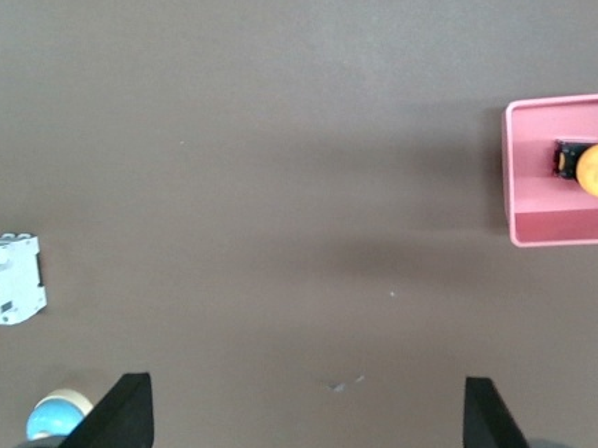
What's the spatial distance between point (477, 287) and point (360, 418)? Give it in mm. roughly 176 millimeters
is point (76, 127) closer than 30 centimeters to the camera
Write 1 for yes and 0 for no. 0
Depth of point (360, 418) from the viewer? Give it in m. roughly 0.530 meters
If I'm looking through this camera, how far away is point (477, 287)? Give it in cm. roughly 47.4 centimeters
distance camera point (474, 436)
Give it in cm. roughly 13.4 centimeters
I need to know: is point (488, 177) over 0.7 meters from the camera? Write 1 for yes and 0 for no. 0
